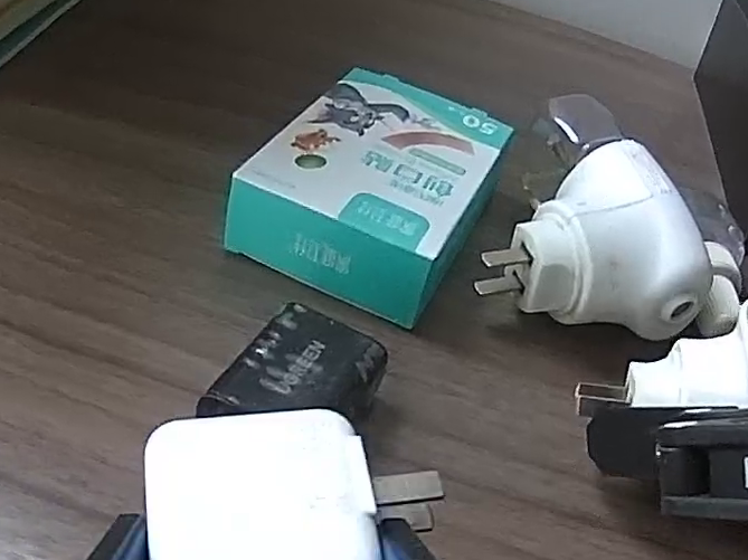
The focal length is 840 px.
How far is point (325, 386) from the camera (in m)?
0.219
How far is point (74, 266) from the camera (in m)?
0.272
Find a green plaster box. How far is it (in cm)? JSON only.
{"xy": [363, 200], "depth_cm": 26.0}
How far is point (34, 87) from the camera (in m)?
0.350
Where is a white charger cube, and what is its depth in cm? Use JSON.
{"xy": [257, 509], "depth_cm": 14.2}
